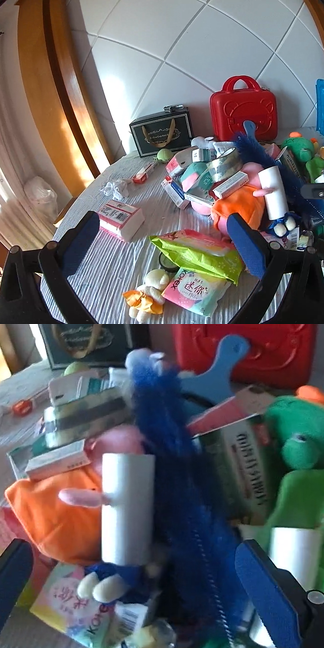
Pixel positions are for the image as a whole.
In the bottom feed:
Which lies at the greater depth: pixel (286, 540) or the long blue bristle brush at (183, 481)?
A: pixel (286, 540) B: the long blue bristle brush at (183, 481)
B: the long blue bristle brush at (183, 481)
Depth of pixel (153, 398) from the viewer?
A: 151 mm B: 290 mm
B: 290 mm
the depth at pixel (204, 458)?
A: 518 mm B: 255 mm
B: 255 mm
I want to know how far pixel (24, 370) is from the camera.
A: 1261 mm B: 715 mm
B: 715 mm
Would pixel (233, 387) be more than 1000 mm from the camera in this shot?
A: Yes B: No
B: No
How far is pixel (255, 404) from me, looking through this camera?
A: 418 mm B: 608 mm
A: 418 mm
